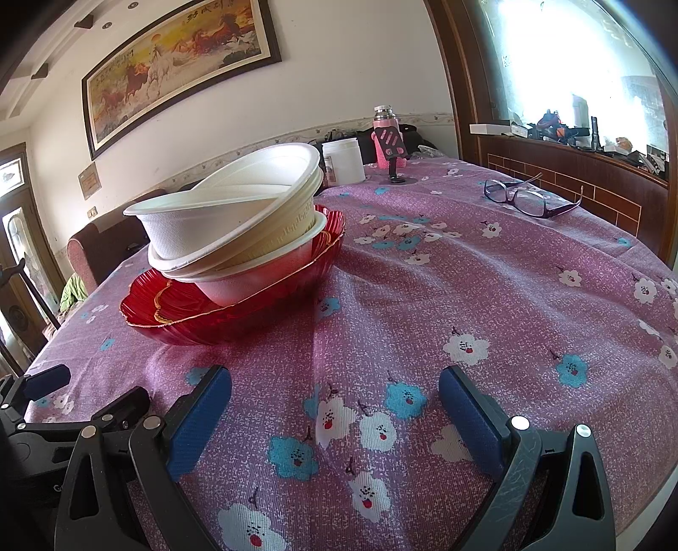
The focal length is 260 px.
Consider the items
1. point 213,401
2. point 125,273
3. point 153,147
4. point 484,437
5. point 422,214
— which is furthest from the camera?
point 153,147

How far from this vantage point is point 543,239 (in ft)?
0.59

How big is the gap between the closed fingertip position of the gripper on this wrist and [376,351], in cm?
2.3

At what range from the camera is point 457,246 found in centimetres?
20.3

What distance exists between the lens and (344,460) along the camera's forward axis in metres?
0.08

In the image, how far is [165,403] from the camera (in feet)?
0.41

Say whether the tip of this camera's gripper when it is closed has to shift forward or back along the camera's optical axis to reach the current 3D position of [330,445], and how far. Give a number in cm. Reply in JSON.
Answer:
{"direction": "back", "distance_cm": 4.3}

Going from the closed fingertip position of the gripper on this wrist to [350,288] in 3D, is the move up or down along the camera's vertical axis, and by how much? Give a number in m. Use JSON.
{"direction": "up", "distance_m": 0.040}

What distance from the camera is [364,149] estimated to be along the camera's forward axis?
1.48 meters

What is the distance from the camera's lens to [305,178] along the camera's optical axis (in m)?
0.14

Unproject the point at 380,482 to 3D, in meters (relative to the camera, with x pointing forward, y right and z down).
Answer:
(0.069, 0.015, 0.063)

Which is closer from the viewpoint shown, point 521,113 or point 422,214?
point 422,214

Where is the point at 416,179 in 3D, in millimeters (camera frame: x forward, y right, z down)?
(500, 175, -243)

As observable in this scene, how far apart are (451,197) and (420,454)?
38.3cm

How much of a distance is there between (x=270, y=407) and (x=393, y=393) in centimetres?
6.0

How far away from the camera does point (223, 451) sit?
0.303 ft

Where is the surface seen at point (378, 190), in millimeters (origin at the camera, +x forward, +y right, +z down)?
(383, 69, -160)

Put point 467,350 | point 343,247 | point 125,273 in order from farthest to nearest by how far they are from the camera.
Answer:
1. point 125,273
2. point 343,247
3. point 467,350

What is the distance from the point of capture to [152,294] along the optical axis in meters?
0.20

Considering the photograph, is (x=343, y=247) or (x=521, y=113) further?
(x=521, y=113)

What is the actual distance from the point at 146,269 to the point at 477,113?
172.2 cm

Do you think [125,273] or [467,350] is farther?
[125,273]

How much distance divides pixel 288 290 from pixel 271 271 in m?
0.02

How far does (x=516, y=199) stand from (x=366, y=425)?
357mm

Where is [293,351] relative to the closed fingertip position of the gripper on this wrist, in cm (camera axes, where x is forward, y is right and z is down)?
(2.4, -2.6, -0.1)

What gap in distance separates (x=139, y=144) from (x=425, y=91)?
232.7cm

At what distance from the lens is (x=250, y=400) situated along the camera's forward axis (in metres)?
0.12
